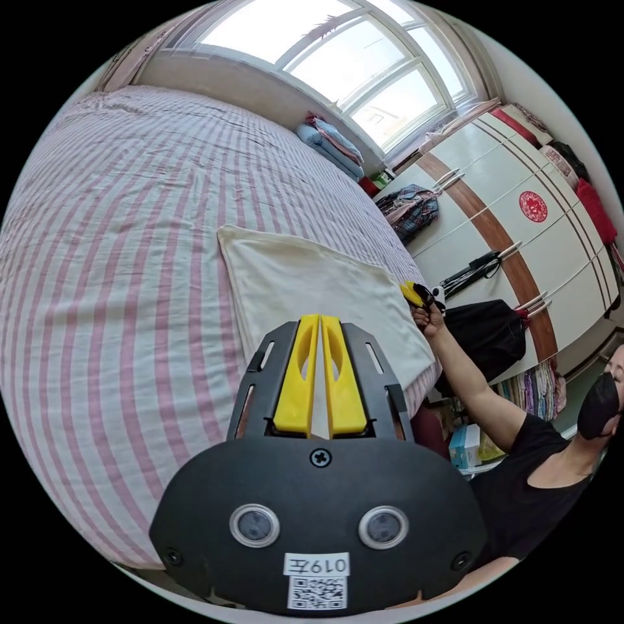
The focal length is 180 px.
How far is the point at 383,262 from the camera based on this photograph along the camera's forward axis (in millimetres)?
1105

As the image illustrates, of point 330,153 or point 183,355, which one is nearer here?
point 183,355

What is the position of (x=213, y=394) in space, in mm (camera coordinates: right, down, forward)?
(-165, 129, 256)

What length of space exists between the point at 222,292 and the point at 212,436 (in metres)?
0.274

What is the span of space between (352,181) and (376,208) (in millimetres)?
557

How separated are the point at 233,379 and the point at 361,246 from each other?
97.1 centimetres

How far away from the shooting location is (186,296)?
0.297m

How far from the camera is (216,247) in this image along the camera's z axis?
1.272 ft

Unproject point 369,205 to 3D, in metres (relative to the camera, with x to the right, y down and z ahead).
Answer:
(0.639, -1.286, 1.843)

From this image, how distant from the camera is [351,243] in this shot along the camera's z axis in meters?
0.911

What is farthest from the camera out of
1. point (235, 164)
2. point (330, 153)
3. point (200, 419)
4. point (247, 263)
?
point (330, 153)

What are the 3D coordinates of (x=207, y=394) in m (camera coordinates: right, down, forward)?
(-0.174, 0.127, 0.249)

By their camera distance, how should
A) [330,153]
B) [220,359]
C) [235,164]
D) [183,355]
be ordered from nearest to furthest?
[183,355]
[220,359]
[235,164]
[330,153]

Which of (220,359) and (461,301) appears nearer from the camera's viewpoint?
(220,359)

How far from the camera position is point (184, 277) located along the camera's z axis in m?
0.308

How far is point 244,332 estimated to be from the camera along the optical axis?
33.4cm

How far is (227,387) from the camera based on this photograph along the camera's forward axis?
0.910 feet

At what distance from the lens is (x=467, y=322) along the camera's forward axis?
2088 millimetres

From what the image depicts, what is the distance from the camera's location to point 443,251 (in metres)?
2.468

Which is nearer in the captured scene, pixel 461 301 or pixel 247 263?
pixel 247 263

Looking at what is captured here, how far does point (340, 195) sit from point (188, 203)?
129.2cm

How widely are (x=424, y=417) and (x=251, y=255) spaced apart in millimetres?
1007

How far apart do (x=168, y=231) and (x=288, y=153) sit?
1.352 meters
